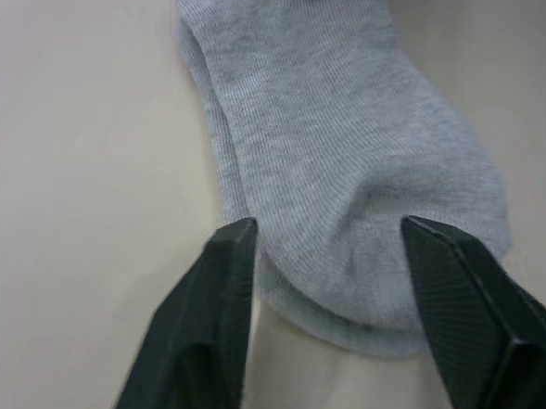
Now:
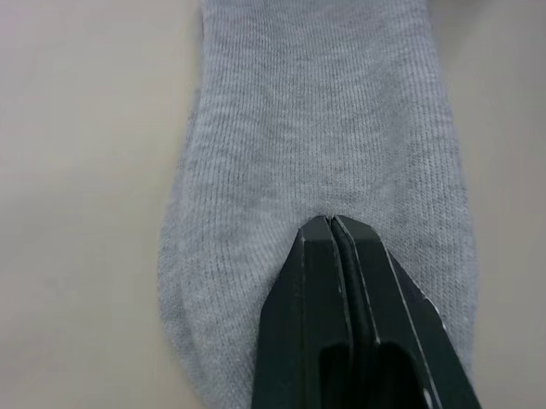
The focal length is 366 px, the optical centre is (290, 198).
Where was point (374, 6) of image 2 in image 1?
[332, 39]
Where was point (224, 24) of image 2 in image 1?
[215, 87]
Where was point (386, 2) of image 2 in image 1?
[340, 34]
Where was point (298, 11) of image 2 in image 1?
[270, 59]
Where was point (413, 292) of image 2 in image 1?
on the gripper
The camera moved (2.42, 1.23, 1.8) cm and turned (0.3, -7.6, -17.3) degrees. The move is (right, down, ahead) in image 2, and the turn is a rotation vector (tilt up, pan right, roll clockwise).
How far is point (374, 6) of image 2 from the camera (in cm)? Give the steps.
In image 1: (332, 39)
Lens distortion: small
Without the rotation = (332, 39) rotated by (-0.3, 7.6, 17.3) degrees = (428, 64)
Shift in y = 64 - 6 = 58 px
Pixels from centre = 64 - 198 = -134 px
Depth = (focal length * move down - pixels from centre * move ahead) / shift = (366 * 1.23 - (-134) * 1.8) / 58 = (450.18 - (-241.2)) / 58 = 691.38 / 58 = 11.9 cm
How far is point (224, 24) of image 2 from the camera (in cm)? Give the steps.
In image 1: (215, 87)
Lens distortion: small
Without the rotation = (215, 87) rotated by (-0.3, 7.6, 17.3) degrees = (299, 81)
Shift in x = 299 - 224 = 75 px
Pixels from centre = 299 - 290 = 9 px
Depth = (focal length * move right - pixels from centre * move ahead) / shift = (366 * 2.42 - 9 * 1.8) / 75 = (885.72 - 16.2) / 75 = 869.52 / 75 = 11.6 cm
